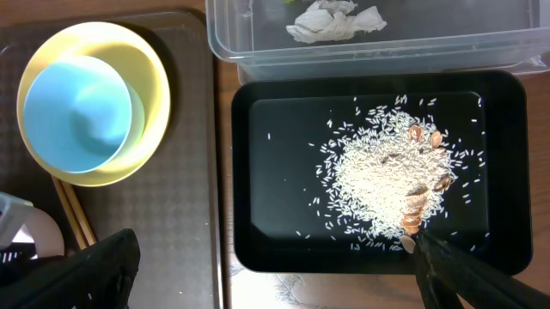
distance left right from fingers to the black tray near <281, 108>? Answer in inches.
-> right by 0.3 inches
Checking: how far is the black tray near <281, 108> from my camera right now?
[A] 12.3 inches
[B] 6.3 inches
-> A
